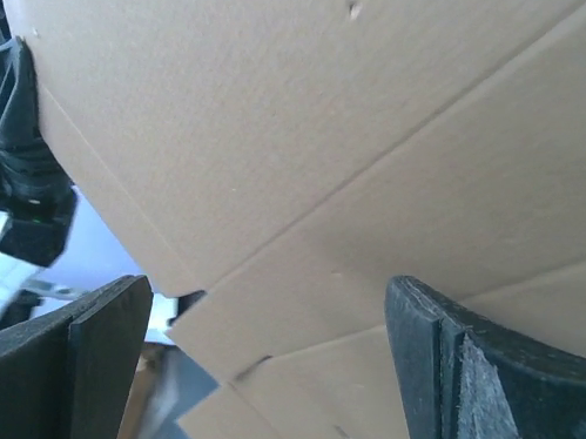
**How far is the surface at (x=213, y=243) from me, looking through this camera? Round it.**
about 24 cm

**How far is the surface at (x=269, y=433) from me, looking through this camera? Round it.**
about 32 cm

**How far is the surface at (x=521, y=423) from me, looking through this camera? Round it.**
about 7 cm

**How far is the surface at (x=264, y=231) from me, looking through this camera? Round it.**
about 21 cm

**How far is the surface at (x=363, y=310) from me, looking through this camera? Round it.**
about 20 cm

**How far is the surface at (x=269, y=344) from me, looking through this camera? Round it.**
about 26 cm

